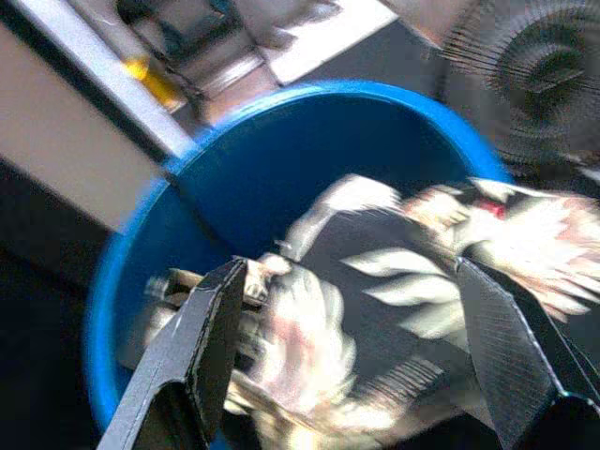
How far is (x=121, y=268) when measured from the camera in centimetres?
31.4

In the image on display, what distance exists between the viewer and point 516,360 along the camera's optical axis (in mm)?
77

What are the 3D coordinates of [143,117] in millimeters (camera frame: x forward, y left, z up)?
(1063, 438, 297)

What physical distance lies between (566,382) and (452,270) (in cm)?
5.5

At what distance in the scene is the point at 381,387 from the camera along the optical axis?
12.6 cm

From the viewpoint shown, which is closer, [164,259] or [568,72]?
[164,259]

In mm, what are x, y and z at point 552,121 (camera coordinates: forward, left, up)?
(548, -363, 148)

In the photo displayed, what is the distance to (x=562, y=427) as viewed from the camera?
0.225ft

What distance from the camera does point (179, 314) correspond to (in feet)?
0.28

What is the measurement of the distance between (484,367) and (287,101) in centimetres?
27.5

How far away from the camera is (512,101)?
0.54 m

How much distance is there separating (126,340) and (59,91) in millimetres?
789

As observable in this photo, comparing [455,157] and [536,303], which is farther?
[455,157]

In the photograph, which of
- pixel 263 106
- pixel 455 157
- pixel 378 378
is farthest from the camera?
pixel 263 106

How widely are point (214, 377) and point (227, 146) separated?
29.0cm

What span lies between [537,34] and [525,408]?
581 millimetres

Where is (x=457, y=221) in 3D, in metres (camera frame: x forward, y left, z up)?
(0.166, -0.068, 0.001)

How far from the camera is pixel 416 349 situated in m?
0.12

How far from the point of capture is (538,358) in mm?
70

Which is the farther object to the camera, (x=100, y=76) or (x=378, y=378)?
(x=100, y=76)

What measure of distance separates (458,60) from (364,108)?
1.036 ft

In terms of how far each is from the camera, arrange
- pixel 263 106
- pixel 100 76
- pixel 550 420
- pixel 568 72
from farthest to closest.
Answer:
pixel 100 76 > pixel 568 72 > pixel 263 106 > pixel 550 420

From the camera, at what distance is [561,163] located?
1.853 feet
